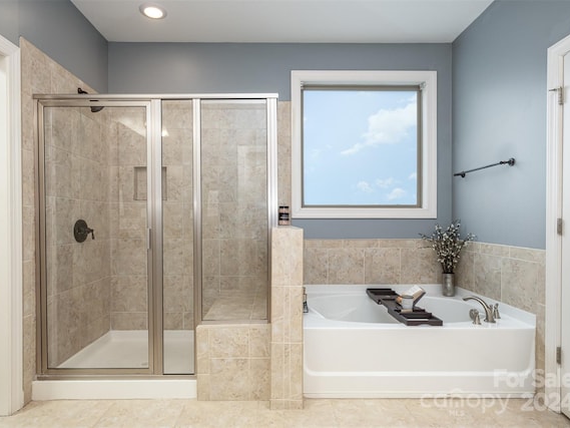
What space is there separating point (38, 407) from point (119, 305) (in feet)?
2.26

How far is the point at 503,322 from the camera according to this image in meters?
2.19

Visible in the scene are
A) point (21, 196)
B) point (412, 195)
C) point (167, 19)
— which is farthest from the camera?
point (412, 195)

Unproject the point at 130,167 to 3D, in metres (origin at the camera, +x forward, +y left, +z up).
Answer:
(2.10, 0.96, 0.29)

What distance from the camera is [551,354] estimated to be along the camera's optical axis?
1.97 m

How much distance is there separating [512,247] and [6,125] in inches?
123

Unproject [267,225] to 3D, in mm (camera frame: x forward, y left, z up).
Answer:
(2105, 106, -68)

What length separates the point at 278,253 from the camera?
1.93 metres

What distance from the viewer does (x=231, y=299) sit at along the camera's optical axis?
7.00ft

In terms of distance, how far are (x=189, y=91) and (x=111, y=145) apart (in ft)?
3.50

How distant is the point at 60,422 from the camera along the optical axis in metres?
1.82

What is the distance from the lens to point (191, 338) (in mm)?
2101

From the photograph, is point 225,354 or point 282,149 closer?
point 225,354

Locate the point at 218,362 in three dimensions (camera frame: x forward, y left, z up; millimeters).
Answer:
(2061, 401, -898)

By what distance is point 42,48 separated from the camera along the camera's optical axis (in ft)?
6.87

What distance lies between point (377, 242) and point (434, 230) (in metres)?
0.51

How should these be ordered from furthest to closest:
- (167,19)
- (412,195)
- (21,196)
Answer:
(412,195) → (167,19) → (21,196)

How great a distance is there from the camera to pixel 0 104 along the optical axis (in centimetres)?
183

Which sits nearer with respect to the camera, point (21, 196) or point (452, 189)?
point (21, 196)

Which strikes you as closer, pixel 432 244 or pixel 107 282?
pixel 107 282

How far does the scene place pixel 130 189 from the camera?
2095 mm

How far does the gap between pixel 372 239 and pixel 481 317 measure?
100cm

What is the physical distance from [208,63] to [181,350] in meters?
2.30
